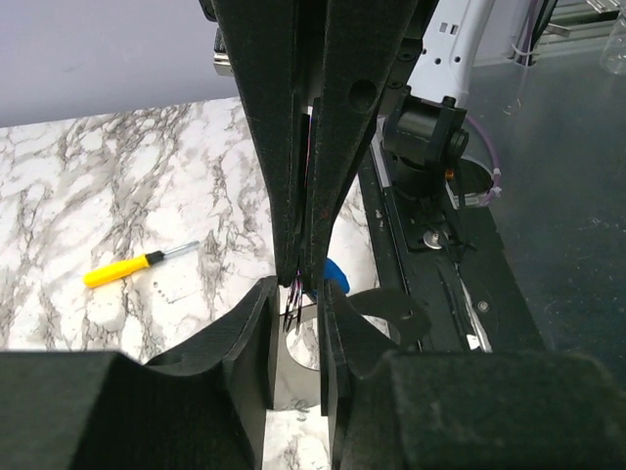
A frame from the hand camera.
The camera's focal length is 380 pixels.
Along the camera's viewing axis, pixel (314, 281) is 0.15 meters out.
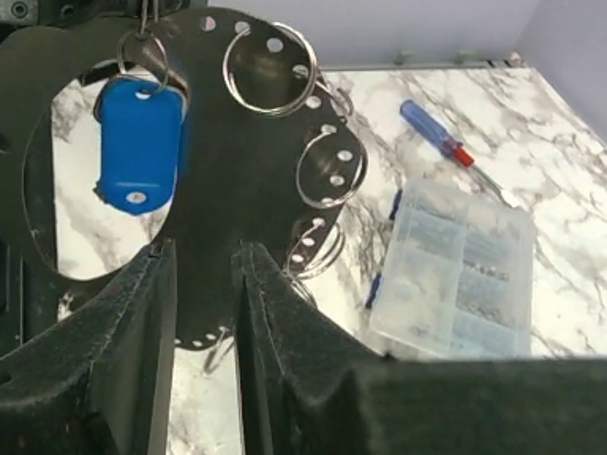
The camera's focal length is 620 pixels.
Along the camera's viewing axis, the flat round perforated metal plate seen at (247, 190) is 0.16 meters out.
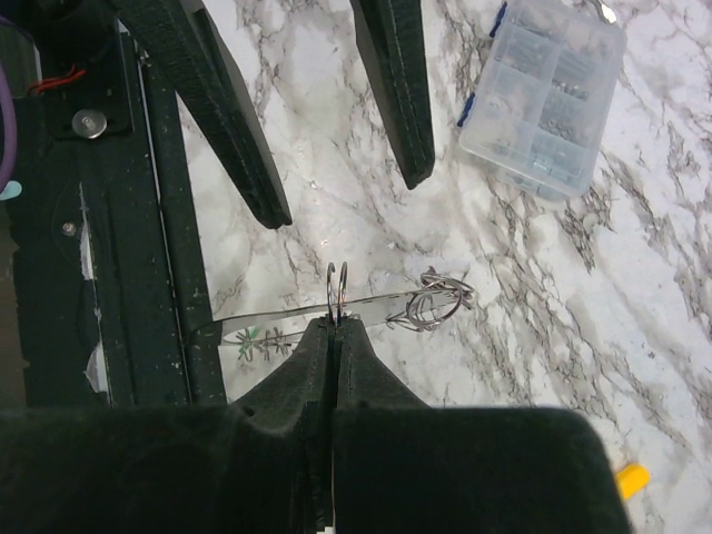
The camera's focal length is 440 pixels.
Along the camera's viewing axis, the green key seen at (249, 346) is 0.39 meters out.
